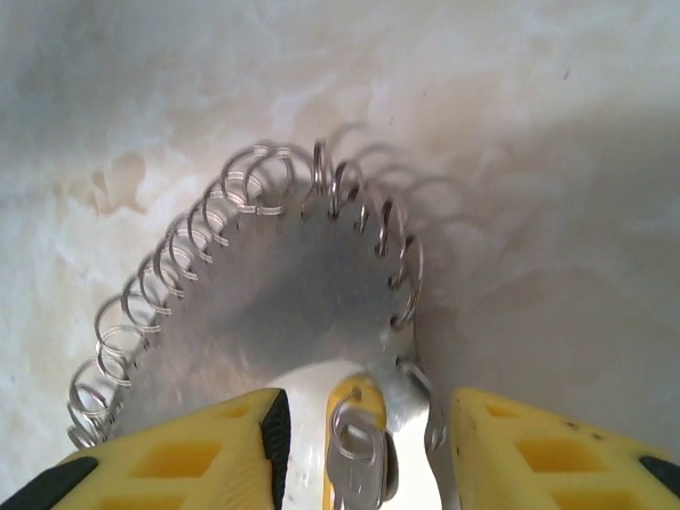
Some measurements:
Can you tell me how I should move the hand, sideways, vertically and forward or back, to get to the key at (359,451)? Left 0.2 centimetres, down 3.0 centimetres and forward 1.5 centimetres.
